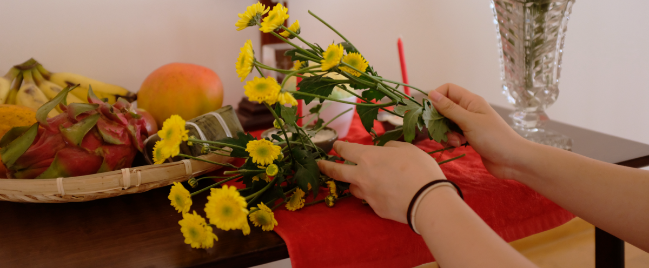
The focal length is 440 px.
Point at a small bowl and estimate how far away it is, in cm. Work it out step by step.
Location: (319, 143)
Edge pixels: (262, 133), (337, 139)
Span in the image = sqrt((337 - 262)^2 + (139 - 133)^2) = 75 px
Real span ≈ 9.5 cm
Depth = focal length * real span / span in the image = 440 * 9.5 / 75 = 55.7 cm
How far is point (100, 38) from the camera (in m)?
0.725
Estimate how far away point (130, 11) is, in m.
0.736
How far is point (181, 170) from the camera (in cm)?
45.1
